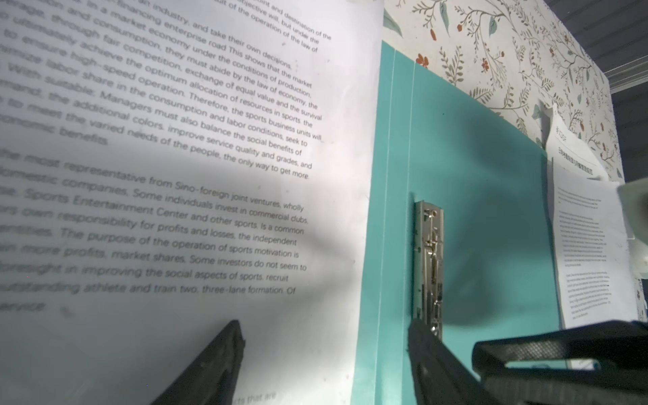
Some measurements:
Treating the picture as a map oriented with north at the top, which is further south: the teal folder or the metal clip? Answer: The metal clip.
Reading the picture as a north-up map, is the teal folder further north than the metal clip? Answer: Yes.
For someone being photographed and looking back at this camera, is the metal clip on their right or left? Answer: Left.
